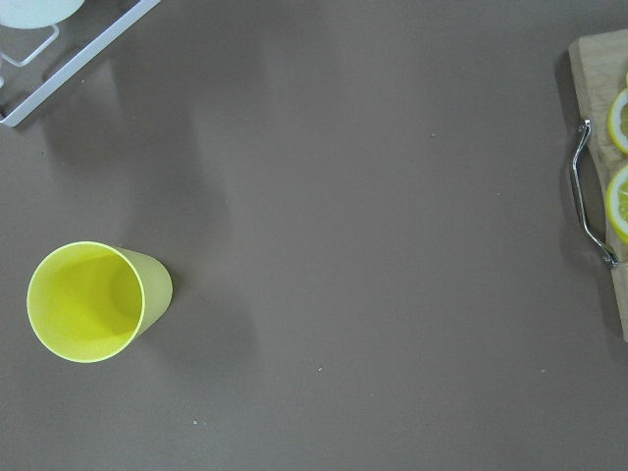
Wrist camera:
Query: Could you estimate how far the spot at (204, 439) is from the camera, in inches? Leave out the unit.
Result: 14.5
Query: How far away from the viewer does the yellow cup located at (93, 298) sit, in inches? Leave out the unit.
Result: 13.6
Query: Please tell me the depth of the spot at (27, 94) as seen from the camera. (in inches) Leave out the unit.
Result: 14.8
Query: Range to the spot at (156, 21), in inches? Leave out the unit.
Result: 14.7
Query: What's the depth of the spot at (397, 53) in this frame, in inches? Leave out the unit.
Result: 14.4
